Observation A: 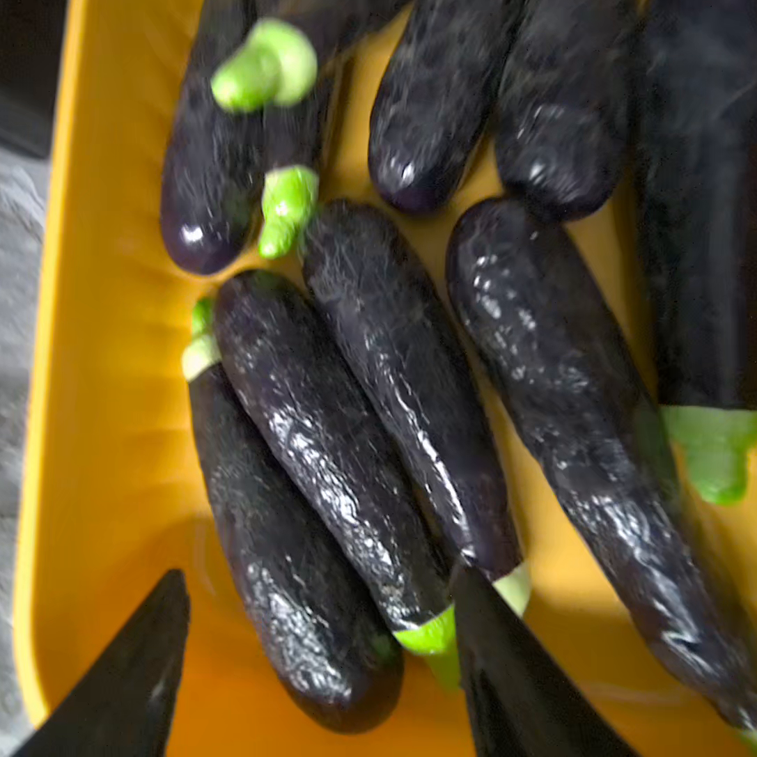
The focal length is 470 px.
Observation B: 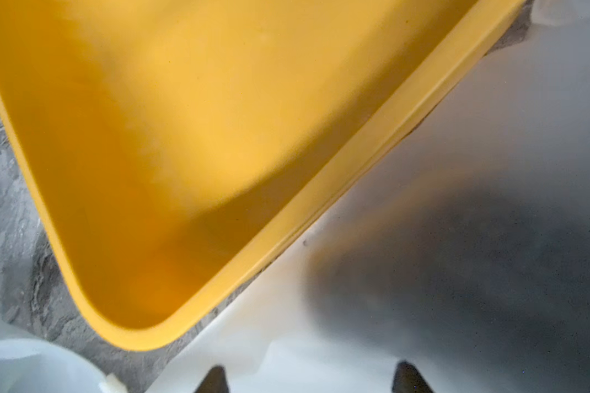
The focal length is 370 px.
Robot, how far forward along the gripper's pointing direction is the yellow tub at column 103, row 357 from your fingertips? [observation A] Roughly 10 cm ahead of the tips.
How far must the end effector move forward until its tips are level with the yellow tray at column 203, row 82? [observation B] 16 cm ahead.
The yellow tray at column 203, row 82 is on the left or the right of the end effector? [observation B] The yellow tray at column 203, row 82? left.
